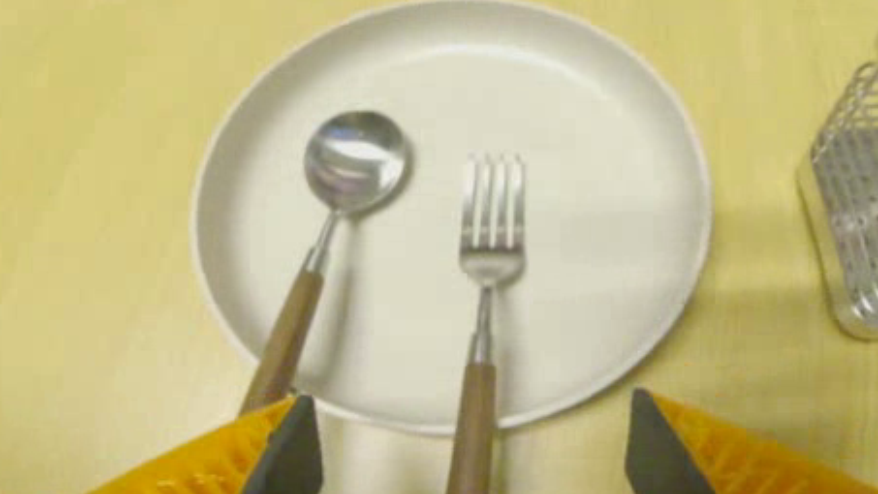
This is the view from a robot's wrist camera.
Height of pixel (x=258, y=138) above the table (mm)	15
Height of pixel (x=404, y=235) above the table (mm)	0
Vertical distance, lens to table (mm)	233
